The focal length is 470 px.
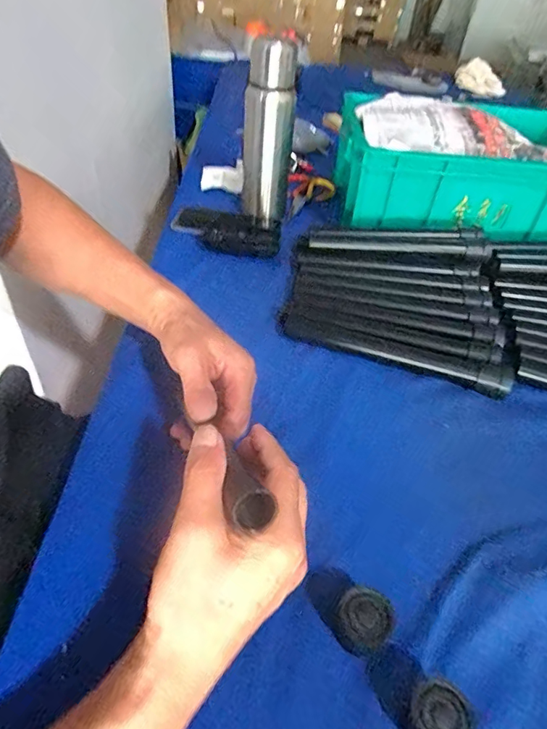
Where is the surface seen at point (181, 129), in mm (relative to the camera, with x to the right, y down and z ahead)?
(-330, -840, 1664)

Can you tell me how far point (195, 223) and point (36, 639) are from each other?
1.814 feet

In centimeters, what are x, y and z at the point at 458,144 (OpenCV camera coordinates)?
(27.1, -32.3, 67.9)

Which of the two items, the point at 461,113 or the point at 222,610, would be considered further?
the point at 461,113

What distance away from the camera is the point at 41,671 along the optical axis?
31.2cm

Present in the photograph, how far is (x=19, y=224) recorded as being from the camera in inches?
16.09

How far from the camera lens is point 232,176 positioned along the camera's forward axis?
2.698 feet

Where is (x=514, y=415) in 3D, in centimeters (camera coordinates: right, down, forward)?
(24.9, 5.2, 48.1)

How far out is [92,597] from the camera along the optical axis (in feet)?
1.16

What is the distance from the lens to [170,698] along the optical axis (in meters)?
0.22

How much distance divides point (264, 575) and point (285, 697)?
0.378 feet

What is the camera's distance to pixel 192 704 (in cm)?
22.6

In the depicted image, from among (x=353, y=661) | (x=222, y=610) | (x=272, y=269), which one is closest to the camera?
(x=222, y=610)

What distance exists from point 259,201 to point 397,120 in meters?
0.24

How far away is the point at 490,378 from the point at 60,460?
45.9cm

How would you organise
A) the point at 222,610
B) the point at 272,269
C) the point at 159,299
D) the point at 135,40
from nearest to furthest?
the point at 222,610
the point at 159,299
the point at 272,269
the point at 135,40

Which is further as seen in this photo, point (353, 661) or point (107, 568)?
point (107, 568)

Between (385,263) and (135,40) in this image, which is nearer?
(385,263)

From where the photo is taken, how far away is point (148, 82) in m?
1.34

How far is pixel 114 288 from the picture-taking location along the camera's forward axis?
42.3 cm

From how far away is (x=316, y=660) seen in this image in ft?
1.01

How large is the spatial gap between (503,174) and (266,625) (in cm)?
61.8

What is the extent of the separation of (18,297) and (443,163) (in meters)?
0.73
